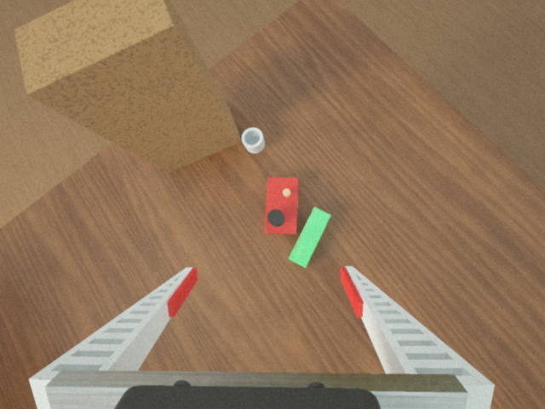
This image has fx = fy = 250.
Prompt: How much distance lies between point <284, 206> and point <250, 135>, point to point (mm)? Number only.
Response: 125

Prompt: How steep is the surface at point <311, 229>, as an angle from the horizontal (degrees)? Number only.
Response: 0

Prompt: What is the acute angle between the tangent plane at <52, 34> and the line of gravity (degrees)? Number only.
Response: 90

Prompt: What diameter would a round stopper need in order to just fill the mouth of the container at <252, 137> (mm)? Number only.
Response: 23

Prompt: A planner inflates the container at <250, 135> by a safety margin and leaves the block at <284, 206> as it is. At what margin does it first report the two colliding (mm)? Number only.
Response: 49

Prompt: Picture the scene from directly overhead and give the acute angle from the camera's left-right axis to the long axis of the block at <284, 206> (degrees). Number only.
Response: 87

